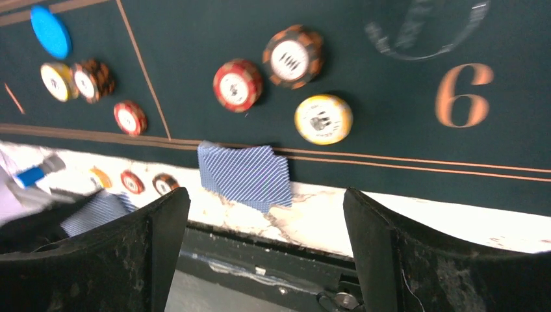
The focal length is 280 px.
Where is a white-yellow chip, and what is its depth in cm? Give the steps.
Location: (324, 113)
Opposite edges: (295, 119), (352, 119)
Apparent span = 352 - 295 = 57 px
Real span ≈ 4.4 cm
Depth = focal length · real span / apparent span = 280 · 4.4 / 57 = 21.6 cm
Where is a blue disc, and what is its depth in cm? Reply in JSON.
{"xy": [49, 27], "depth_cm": 30.6}
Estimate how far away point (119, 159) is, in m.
0.402
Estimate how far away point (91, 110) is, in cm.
36.6
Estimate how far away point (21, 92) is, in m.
0.415
